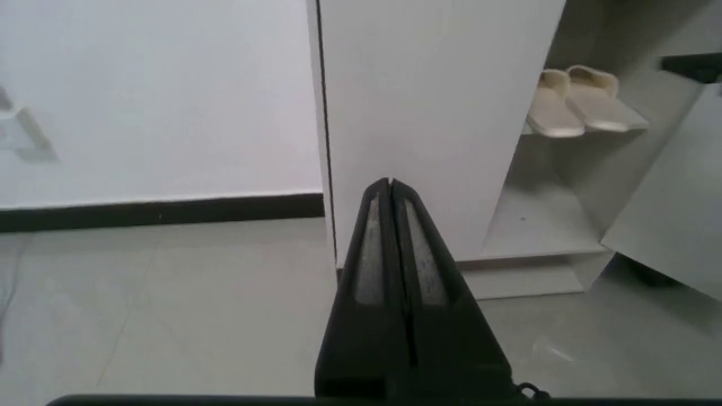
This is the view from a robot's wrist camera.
The surface at column 472, row 21 or the floor at column 168, row 305: which one is nearer the camera? Closer: the surface at column 472, row 21
